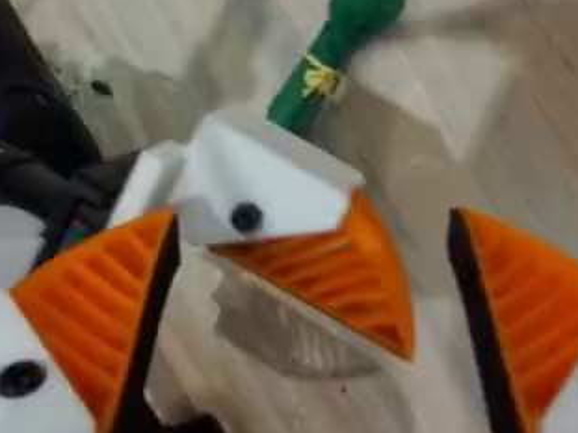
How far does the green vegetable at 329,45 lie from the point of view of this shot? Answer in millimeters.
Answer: Estimated at 347 millimeters.
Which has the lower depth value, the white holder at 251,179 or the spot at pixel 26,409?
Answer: The spot at pixel 26,409, I think.
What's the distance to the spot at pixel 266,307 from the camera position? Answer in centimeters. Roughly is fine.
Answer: Maybe 42 centimeters.
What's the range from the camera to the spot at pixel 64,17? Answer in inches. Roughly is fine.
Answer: It's roughly 16 inches from the lens.
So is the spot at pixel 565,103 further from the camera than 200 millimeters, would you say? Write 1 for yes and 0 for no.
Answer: 1
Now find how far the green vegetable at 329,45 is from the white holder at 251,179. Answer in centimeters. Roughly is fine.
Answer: ~17 centimeters
